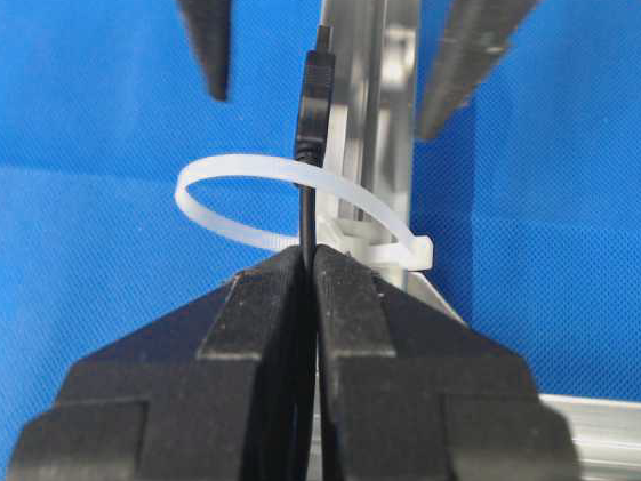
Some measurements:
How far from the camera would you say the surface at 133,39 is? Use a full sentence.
Seen from the camera, the surface at 133,39 lies at a depth of 25.4 cm.
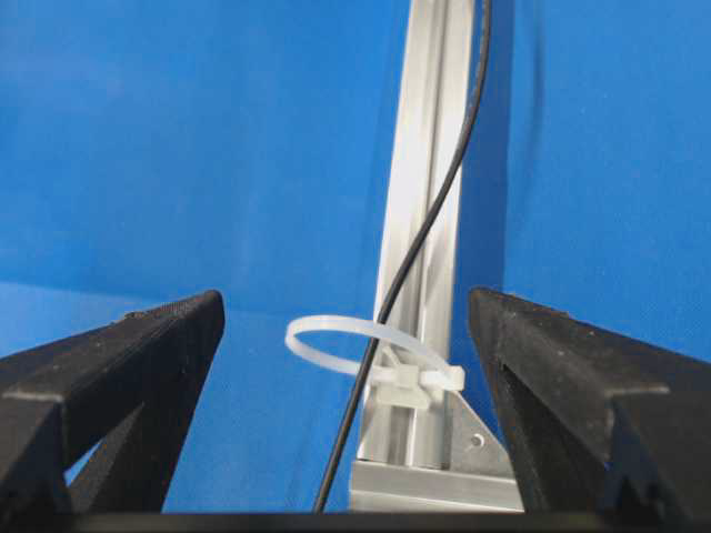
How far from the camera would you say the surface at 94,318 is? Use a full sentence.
Seen from the camera, the surface at 94,318 lies at a depth of 30.8 cm.
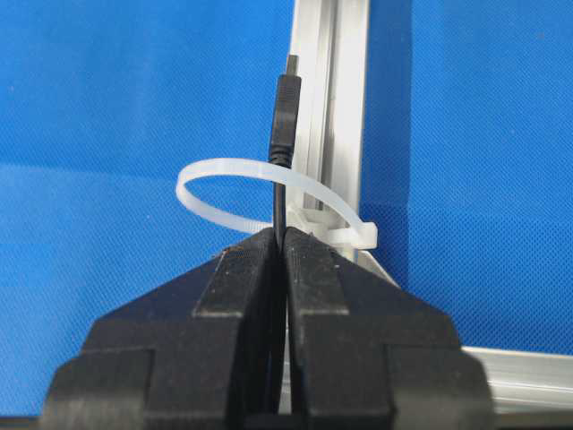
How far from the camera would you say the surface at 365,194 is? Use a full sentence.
Seen from the camera, the surface at 365,194 lies at a depth of 23.3 cm.
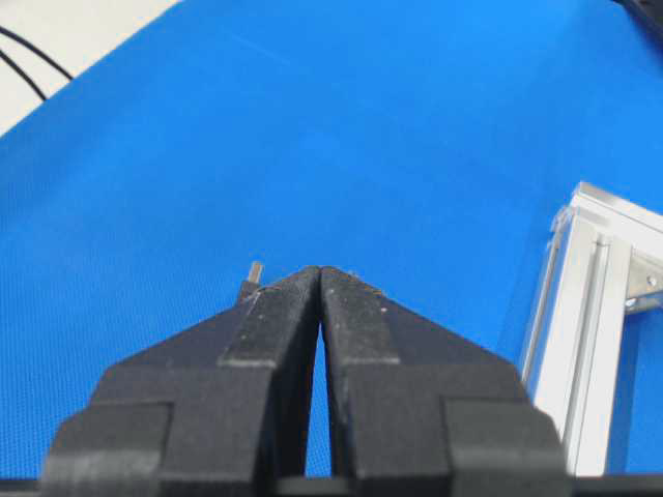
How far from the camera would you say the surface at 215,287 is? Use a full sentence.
Seen from the camera, the surface at 215,287 lies at a depth of 27.5 cm.
